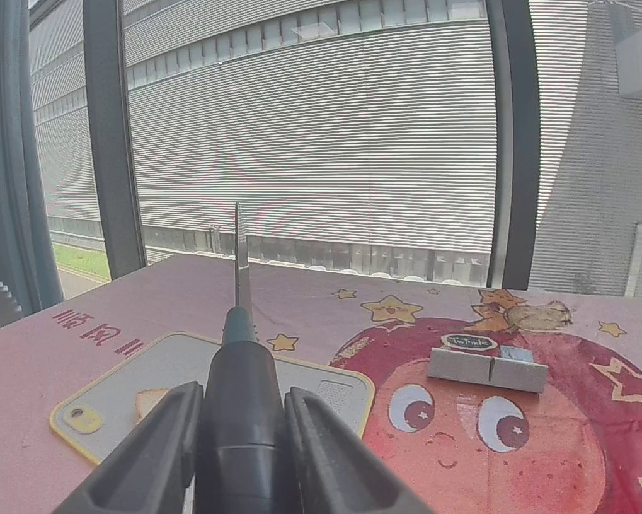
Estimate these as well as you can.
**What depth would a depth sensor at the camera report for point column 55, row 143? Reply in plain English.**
Point column 55, row 143 has a depth from the camera of 140.9 cm.

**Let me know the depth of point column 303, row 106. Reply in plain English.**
Seen from the camera, point column 303, row 106 lies at a depth of 94.3 cm.

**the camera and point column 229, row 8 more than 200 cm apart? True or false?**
False.

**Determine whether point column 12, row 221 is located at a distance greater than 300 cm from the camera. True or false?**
False.

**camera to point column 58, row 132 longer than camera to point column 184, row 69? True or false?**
True.

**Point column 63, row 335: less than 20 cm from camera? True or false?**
False.

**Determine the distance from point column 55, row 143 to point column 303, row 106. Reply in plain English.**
Point column 55, row 143 and point column 303, row 106 sit about 153.5 cm from each other.

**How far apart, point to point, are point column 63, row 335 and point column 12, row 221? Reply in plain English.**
Point column 12, row 221 lies at a distance from point column 63, row 335 of about 174.8 cm.

